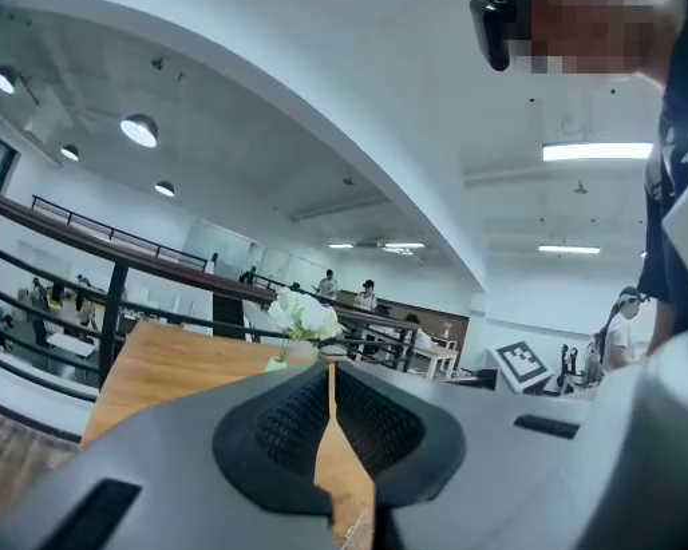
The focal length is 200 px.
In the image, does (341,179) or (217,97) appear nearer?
(217,97)

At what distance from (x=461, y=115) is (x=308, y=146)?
2.512 metres

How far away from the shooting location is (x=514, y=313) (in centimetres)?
409.8

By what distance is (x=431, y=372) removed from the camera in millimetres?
2059

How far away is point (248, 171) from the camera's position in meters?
4.349

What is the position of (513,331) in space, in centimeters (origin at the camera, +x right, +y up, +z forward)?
(402.7, -135.9, 401.7)

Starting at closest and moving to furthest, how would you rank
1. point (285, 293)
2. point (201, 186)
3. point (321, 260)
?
point (285, 293), point (201, 186), point (321, 260)

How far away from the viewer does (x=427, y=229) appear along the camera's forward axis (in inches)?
91.37

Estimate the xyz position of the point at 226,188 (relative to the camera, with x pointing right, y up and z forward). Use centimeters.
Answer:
(-337.0, 251.7, 502.1)

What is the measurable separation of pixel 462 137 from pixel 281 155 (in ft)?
10.742

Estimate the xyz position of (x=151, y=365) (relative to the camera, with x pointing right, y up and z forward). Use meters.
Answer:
(-0.479, -0.238, 0.364)

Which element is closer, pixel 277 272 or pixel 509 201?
pixel 509 201

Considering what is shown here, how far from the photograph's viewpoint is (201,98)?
7.187 ft

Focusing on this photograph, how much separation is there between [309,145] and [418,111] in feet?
6.567

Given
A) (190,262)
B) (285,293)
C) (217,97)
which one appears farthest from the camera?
(190,262)

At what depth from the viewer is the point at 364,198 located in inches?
180.88

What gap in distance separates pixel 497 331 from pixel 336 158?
5308 millimetres

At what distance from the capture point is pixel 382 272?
22.011 feet

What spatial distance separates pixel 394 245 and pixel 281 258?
11.630ft

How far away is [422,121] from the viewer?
2005 millimetres

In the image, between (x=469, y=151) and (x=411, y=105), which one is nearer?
(x=411, y=105)

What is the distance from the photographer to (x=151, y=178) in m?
3.723

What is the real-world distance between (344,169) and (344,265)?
3.943 m
